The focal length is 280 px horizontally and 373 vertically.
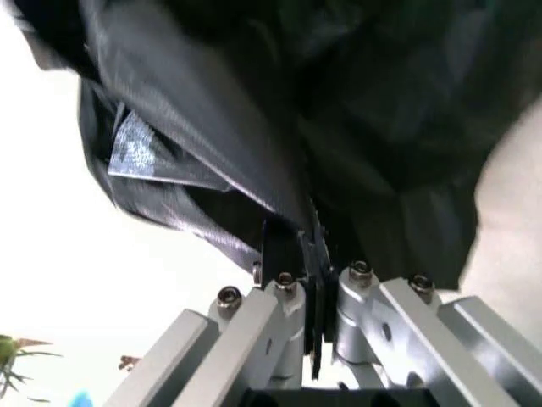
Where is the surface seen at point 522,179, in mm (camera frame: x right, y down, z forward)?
(260, -18, 282)

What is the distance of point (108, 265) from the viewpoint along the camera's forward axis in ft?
1.368

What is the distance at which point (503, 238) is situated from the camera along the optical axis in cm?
32.9

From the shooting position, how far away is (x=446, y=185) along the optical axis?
0.224 metres

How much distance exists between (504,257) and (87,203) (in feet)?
1.744

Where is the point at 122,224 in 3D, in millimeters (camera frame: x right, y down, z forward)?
(-196, 21, 366)

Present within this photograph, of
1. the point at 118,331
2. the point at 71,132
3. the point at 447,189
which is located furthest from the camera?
the point at 118,331

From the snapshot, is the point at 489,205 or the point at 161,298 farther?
the point at 161,298

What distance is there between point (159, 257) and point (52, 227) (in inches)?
5.87

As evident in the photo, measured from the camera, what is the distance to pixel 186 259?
1.297 ft

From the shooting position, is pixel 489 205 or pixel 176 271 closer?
pixel 489 205

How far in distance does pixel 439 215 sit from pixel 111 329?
56.0 centimetres

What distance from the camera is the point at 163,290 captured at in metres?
0.441

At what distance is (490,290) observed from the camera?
0.382 meters

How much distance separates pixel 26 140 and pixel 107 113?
0.702ft

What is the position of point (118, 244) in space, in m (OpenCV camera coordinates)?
(-0.214, 0.044, 0.390)

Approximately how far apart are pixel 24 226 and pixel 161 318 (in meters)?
0.225

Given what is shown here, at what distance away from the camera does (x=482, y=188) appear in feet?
0.956

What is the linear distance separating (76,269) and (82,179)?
158mm

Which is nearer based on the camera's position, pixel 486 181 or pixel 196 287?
pixel 486 181

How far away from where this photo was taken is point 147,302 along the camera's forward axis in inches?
18.31

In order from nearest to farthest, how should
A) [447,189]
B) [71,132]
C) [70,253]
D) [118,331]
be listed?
[447,189] → [71,132] → [70,253] → [118,331]

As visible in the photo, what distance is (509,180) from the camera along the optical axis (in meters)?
0.284
